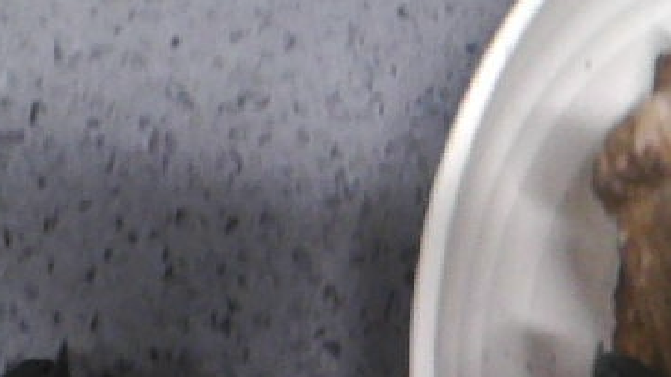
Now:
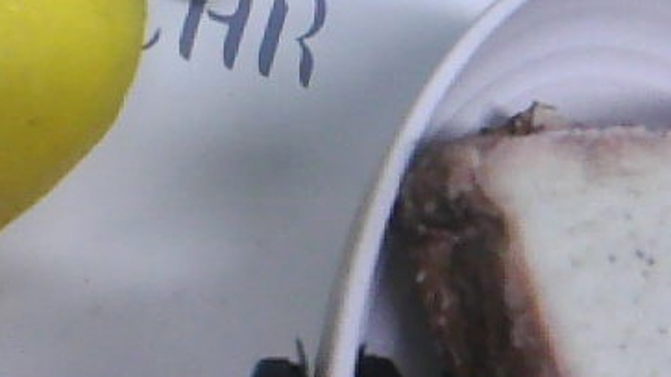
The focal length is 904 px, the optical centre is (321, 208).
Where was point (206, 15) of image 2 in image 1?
out of view
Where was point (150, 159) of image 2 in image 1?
out of view
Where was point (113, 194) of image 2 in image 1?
out of view
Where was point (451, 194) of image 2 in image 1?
moved
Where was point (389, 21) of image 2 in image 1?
out of view
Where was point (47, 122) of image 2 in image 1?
out of view
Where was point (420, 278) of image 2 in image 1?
moved
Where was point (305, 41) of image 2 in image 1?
out of view
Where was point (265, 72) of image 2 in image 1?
out of view
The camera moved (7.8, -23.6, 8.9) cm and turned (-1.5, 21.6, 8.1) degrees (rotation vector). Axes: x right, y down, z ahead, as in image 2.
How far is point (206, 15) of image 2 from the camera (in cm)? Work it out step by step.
In image 1: out of view, so can't triangulate
Estimated depth ≈ 20.7 cm
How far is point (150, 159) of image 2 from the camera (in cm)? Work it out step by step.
In image 1: out of view, so can't triangulate
Estimated depth ≈ 18.9 cm
